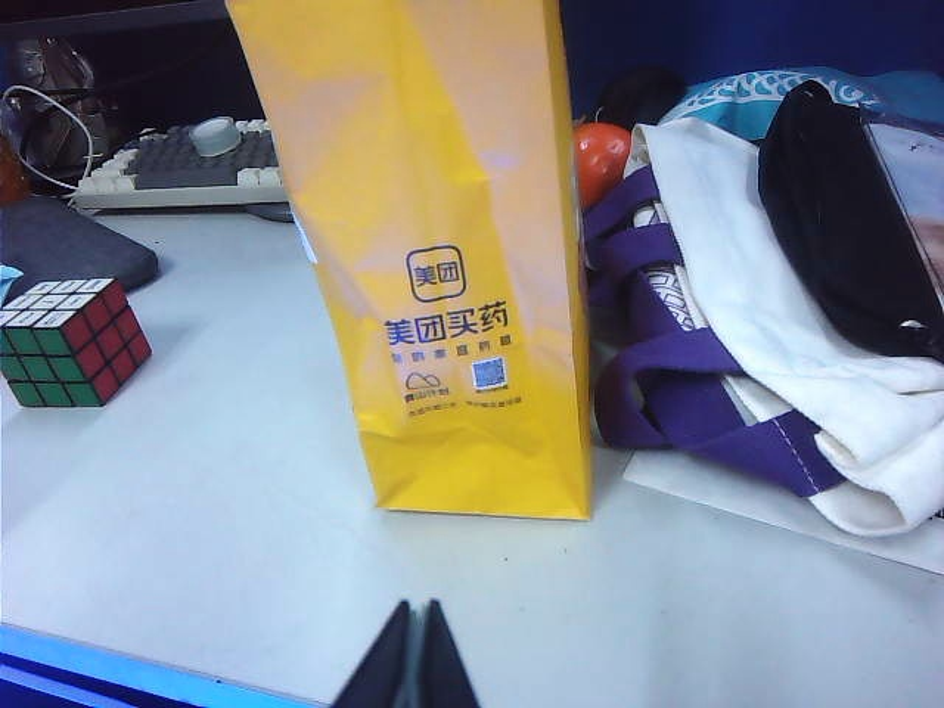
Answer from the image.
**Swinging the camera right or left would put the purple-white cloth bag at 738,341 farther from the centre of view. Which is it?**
left

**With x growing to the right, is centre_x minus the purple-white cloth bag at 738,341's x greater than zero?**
no

